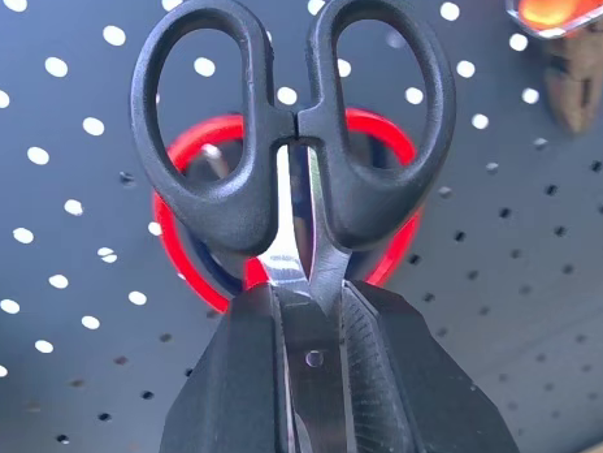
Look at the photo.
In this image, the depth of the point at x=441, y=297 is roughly 23 cm.
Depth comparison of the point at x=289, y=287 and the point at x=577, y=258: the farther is the point at x=577, y=258.
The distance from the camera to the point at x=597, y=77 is 19 cm.
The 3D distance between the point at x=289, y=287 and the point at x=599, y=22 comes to 15 cm.
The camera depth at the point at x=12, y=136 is 16 cm.
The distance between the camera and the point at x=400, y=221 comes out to 9 cm.
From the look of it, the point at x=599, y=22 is 17 cm from the camera.
